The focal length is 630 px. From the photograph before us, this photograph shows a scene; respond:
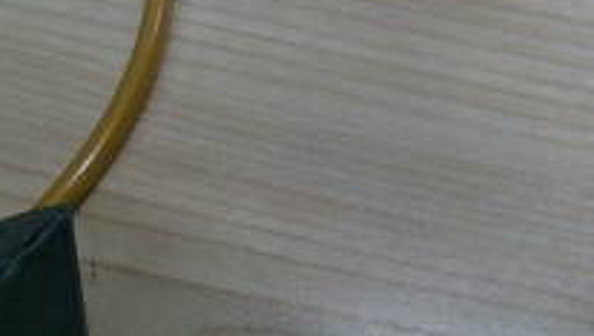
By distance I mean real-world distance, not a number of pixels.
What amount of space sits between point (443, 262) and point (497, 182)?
20 millimetres

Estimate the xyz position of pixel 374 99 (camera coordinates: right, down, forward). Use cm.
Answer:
(1.6, -1.4, 12.7)

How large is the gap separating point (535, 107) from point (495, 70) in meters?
0.012

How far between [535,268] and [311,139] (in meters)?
0.048

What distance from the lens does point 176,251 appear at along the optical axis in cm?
11.5

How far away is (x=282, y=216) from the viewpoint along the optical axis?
11.6cm

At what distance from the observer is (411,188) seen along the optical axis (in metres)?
0.117

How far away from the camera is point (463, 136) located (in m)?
0.122

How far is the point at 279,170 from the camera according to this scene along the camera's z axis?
0.400 ft

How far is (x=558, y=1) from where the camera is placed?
0.137 metres

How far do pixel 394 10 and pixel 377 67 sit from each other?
0.016m

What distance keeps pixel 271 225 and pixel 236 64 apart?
0.130 ft

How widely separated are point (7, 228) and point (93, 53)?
68 mm

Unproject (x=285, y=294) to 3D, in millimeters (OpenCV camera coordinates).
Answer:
(-2, 22, 109)

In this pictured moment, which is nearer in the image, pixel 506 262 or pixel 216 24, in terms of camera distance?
pixel 506 262

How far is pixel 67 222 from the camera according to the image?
85mm

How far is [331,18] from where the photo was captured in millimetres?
138

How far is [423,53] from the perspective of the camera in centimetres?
13.2

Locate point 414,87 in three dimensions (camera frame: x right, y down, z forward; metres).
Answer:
(0.024, -0.016, 0.128)

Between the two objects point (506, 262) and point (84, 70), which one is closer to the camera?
point (506, 262)
